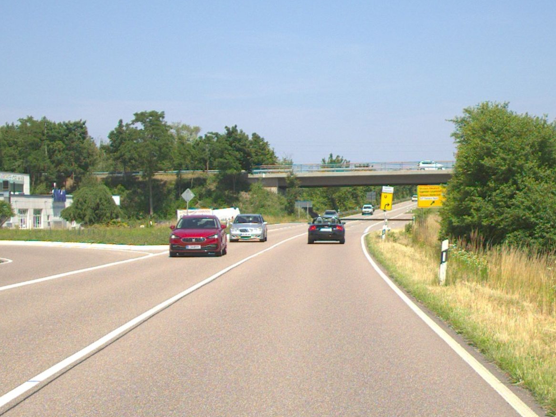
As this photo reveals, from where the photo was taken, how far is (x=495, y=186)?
181ft

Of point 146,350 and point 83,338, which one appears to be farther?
point 83,338

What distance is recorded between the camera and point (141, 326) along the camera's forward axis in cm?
2100

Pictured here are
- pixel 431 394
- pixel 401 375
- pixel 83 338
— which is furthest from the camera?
pixel 83 338

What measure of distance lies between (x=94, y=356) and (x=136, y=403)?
4.15 metres

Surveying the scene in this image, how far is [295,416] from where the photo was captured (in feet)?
39.9

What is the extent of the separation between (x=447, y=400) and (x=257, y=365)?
10.7 feet

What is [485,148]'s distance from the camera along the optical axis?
55534 mm

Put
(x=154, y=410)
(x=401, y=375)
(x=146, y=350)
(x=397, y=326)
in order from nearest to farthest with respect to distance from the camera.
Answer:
(x=154, y=410)
(x=401, y=375)
(x=146, y=350)
(x=397, y=326)

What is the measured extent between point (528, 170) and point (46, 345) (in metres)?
37.3

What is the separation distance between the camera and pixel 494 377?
49.1 ft

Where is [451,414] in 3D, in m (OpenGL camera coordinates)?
(1.30, -1.54, -12.27)

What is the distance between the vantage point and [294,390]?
13.9 m

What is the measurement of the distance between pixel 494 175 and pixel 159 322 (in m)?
35.0

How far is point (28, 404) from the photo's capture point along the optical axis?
12842 mm

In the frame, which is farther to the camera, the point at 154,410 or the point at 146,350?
the point at 146,350

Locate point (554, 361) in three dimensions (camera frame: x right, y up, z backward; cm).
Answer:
(267, -146, -1572)

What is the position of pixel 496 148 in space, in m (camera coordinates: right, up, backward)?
(7.28, 1.99, -54.49)

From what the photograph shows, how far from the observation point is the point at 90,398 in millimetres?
13265

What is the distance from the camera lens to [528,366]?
1515 cm

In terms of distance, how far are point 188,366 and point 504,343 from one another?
149 inches

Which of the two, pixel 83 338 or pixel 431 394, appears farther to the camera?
pixel 83 338

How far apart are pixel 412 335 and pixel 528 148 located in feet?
115
